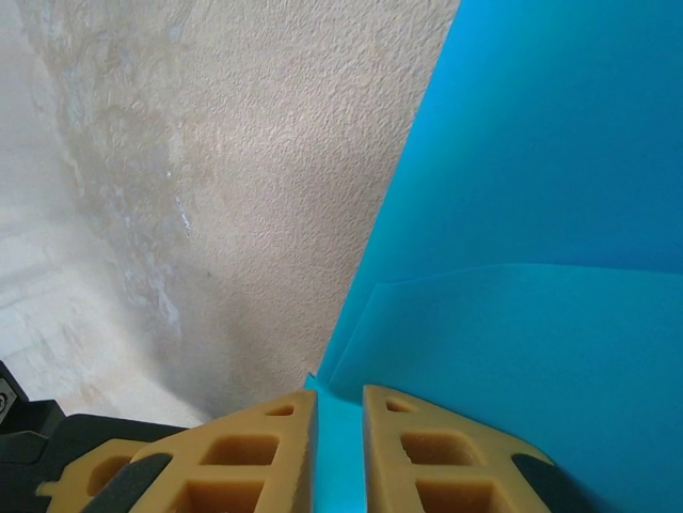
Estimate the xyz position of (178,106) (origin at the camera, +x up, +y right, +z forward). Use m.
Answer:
(0.036, -0.039, 0.103)

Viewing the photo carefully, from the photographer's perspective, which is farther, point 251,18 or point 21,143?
point 21,143

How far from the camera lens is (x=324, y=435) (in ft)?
0.32

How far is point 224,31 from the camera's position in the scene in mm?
84

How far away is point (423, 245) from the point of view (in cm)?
6.6

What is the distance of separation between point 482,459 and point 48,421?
5.54 inches

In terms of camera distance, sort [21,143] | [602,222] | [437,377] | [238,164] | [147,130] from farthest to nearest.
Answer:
[21,143] → [147,130] → [238,164] → [437,377] → [602,222]

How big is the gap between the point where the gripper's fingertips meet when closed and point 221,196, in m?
0.06

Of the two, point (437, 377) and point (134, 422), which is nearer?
point (437, 377)

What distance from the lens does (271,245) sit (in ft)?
0.32

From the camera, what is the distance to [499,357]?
0.203 ft

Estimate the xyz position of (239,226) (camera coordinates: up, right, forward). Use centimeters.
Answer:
(0.7, -2.4, 10.3)

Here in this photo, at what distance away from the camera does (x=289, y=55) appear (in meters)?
0.08

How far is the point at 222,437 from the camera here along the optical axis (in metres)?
0.07

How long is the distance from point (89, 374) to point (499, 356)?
10.60 inches

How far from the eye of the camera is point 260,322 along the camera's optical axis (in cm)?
11.2

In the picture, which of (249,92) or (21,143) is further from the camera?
(21,143)

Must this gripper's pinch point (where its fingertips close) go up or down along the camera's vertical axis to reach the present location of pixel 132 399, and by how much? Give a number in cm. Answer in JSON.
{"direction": "down", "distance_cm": 4.0}

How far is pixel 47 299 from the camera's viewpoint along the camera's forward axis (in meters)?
0.26

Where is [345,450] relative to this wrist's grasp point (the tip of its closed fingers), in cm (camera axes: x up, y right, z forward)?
(-1.1, 0.1, 0.1)

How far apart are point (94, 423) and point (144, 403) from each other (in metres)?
0.10

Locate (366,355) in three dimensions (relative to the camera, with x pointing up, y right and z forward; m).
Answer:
(-0.020, 0.005, 0.083)

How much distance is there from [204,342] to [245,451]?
7.1 centimetres

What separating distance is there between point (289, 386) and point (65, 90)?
0.12m

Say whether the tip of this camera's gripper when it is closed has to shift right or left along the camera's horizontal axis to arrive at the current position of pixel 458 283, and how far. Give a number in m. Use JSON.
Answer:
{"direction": "right", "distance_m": 0.017}

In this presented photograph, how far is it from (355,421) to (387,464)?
0.03 metres

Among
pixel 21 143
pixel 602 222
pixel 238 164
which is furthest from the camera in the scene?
pixel 21 143
